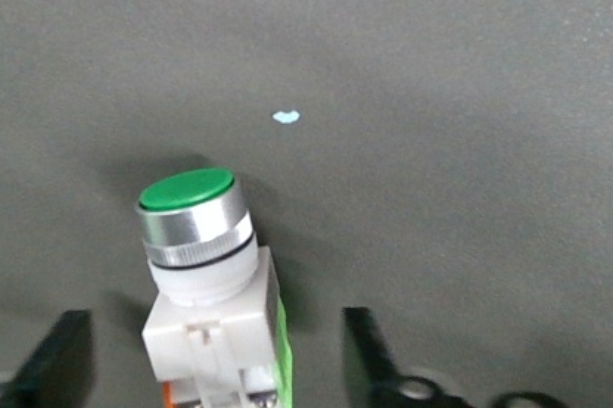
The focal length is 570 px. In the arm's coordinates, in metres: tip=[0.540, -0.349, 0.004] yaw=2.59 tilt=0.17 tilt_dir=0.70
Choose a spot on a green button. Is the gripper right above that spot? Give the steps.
Green button: pixel (211, 302)
Spot straight below the gripper: (219, 357)
Error right in the picture ≈ 0.001 m
Error up in the picture ≈ 0.029 m
Picture right, in the arm's axes = (cos(yaw), sin(yaw)) = (cos(2.59), sin(2.59)) = (-0.852, 0.524)
Picture up, in the arm's axes = (-sin(yaw), cos(yaw)) = (-0.524, -0.852)
Move = error right * picture right + error up * picture up = 0.001 * (-0.852, 0.524) + 0.029 * (-0.524, -0.852) = (-0.016, -0.024) m
New position = tip + move = (0.540, -0.349) + (-0.016, -0.024) = (0.524, -0.373) m
Length of the move = sqrt((-0.016)^2 + (-0.024)^2) = 0.029 m
Lined up (within 0.02 m)? 0.029 >= 0.02, so no
